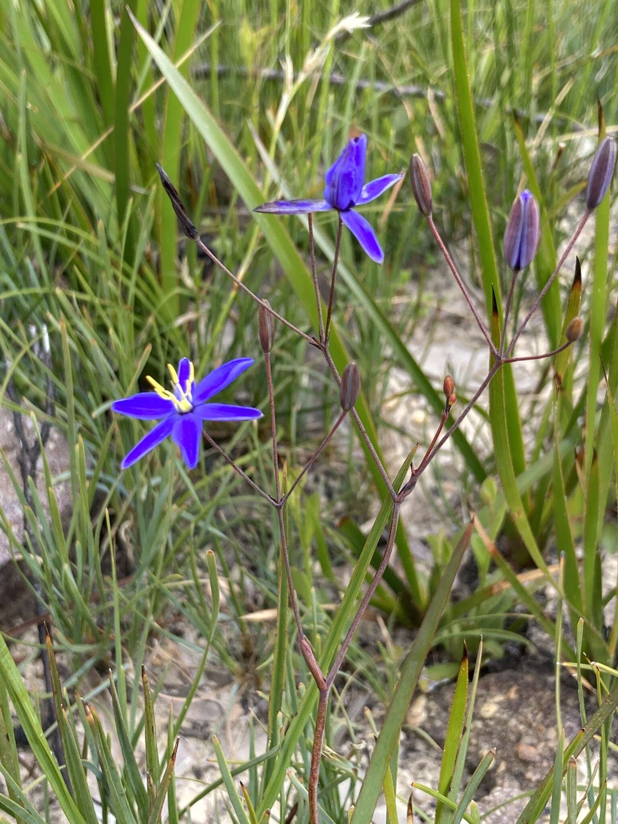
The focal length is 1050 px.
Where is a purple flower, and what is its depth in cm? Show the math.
Location: (345, 195)
Edge pixels: (254, 210), (402, 176)
Size in the image = √((402 - 254)² + (210 - 176)²) = 152 px
Physical size ≈ 3.0 cm
Distance from the camera = focal length · physical size / size in the image = 1050 · 3.0 / 152 = 20.7 cm
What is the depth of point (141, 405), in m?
0.216
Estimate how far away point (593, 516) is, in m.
0.280
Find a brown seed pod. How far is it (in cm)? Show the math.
Location: (420, 184)
Edge pixels: (415, 154), (427, 216)
Size in the image = √((427 - 415)² + (216 - 154)²) = 63 px
Physical size ≈ 1.3 cm
Distance from the camera = focal length · physical size / size in the image = 1050 · 1.3 / 63 = 21.7 cm
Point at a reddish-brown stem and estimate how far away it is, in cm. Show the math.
Location: (273, 424)
Edge pixels: (267, 352), (279, 502)
Size in the image = √((279 - 267)² + (502 - 352)²) = 150 px
Physical size ≈ 3.0 cm
Distance from the camera = focal length · physical size / size in the image = 1050 · 3.0 / 150 = 21.0 cm
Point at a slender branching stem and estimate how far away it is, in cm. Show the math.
Location: (366, 596)
Edge pixels: (328, 687), (400, 504)
Size in the image = √((400 - 328)² + (687 - 504)²) = 197 px
Physical size ≈ 3.9 cm
Distance from the camera = focal length · physical size / size in the image = 1050 · 3.9 / 197 = 20.8 cm
